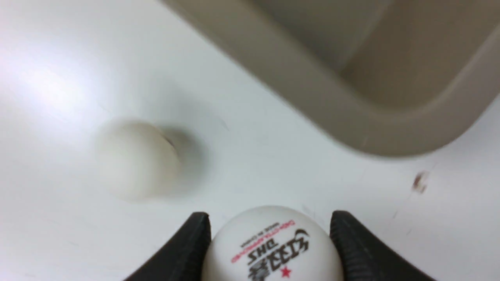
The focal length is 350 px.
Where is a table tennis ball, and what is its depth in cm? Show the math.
Position in the image: (271, 246)
Edge pixels: (211, 243), (332, 243)
Apparent size = 332 - 211 = 121 px
Actual size ≈ 3.4 cm
Depth = focal length × actual size / apparent size = 350 × 3.4 / 121 = 9.8 cm
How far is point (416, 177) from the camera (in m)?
0.20
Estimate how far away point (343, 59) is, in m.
0.18
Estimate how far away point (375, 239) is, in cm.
9.5
